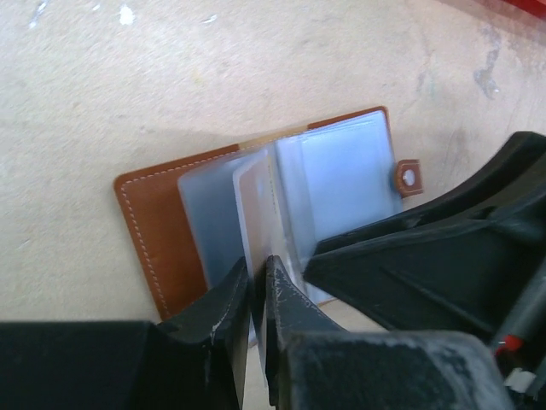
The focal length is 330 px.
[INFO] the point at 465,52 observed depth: 10in
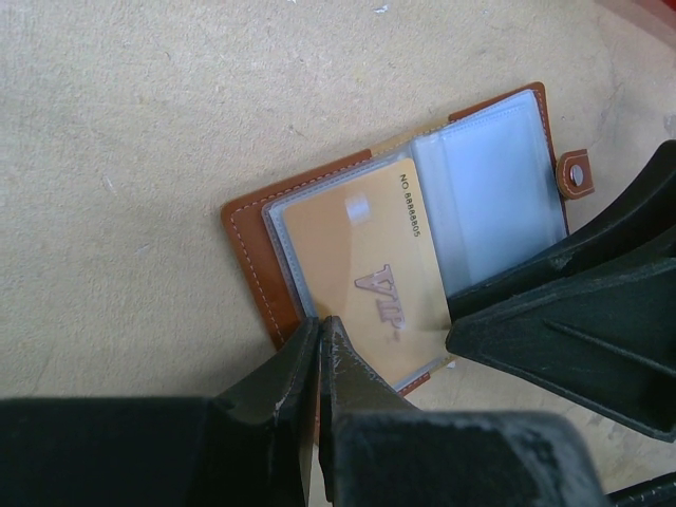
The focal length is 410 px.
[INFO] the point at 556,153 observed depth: 8in
